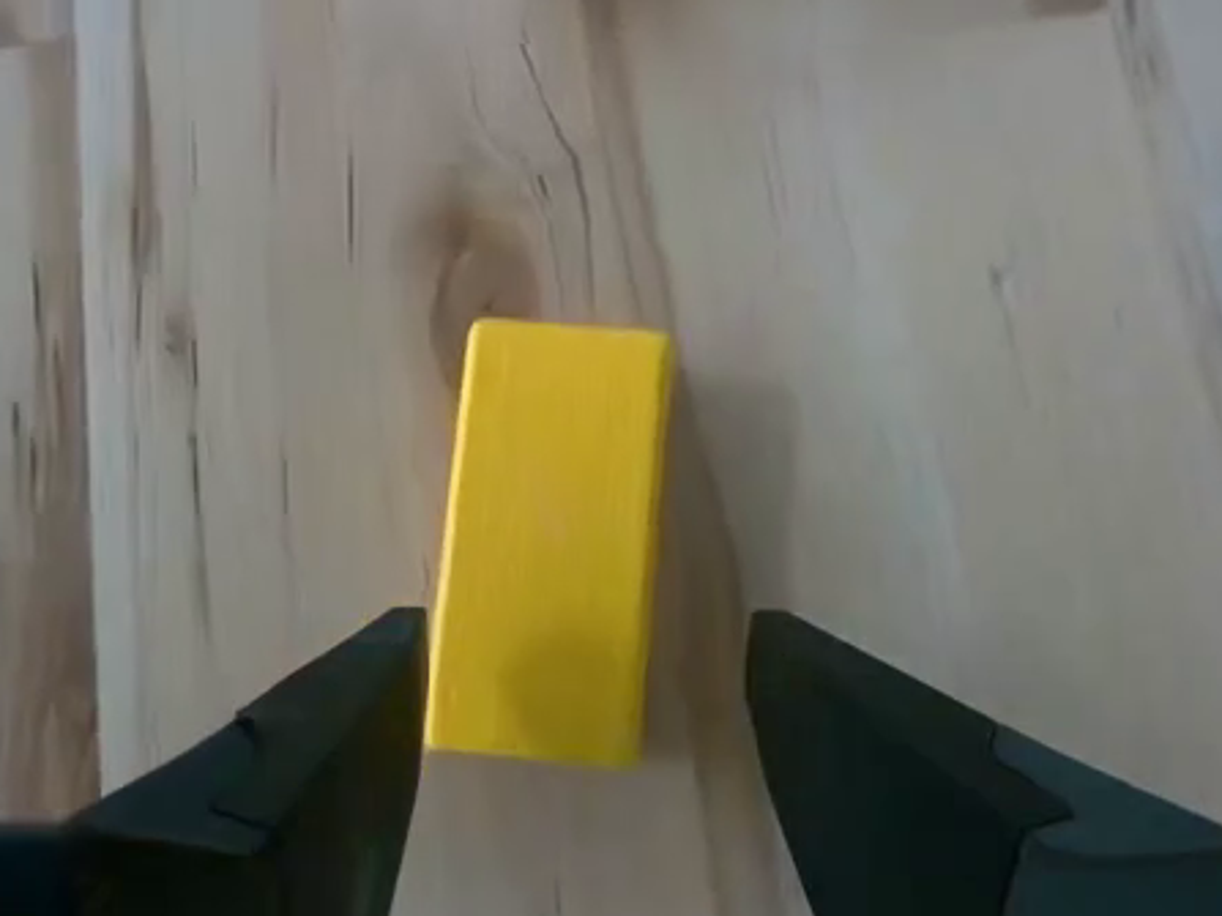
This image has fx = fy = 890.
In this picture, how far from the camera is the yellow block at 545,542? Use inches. 5
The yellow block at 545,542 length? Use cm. 6
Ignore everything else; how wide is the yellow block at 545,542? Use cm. 3
